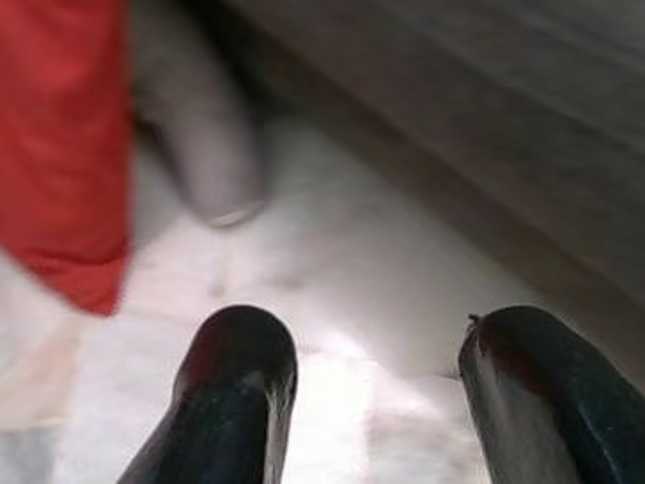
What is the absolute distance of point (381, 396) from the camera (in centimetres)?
68.4

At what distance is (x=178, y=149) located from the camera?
28.23 inches

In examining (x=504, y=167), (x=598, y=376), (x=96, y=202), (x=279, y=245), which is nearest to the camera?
(x=598, y=376)

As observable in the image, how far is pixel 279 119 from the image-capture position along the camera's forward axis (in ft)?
2.735

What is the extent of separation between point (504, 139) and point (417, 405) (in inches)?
12.47

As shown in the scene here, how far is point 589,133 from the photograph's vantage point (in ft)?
1.301

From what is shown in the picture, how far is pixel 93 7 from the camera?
0.481 meters

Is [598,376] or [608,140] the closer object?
[598,376]

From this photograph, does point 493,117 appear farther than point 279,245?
No

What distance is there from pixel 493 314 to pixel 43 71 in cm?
47.6

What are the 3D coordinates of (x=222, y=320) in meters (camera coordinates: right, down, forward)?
(-0.013, 0.010, 0.094)

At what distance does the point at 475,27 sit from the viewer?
40.2 centimetres

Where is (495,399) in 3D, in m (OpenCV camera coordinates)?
(0.023, 0.021, 0.096)

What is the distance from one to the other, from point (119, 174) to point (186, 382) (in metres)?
0.586

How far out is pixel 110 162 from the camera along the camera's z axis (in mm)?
609

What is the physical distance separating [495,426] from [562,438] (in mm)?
25

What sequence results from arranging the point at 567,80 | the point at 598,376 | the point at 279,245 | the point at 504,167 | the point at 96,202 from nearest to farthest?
the point at 598,376 < the point at 567,80 < the point at 504,167 < the point at 96,202 < the point at 279,245

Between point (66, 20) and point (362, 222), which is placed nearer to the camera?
point (66, 20)

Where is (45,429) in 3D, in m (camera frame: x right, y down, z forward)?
(-0.270, 0.182, 0.671)

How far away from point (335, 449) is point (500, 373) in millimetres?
594

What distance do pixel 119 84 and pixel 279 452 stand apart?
1.719 ft

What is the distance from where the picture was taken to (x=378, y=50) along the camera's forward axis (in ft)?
1.544

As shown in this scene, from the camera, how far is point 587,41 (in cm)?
36.8
